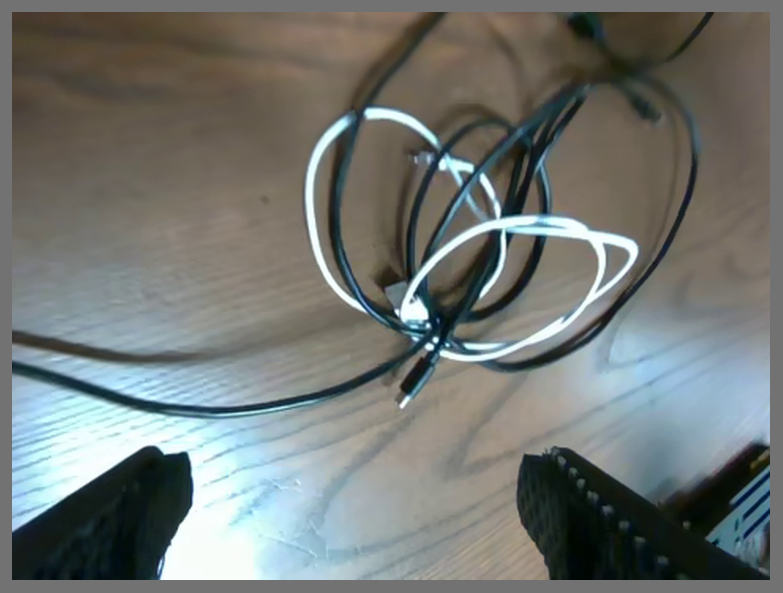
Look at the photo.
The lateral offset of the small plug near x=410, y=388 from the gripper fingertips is 1.1 in to the right.
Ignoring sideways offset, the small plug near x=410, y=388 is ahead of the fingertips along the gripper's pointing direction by 6.1 in.
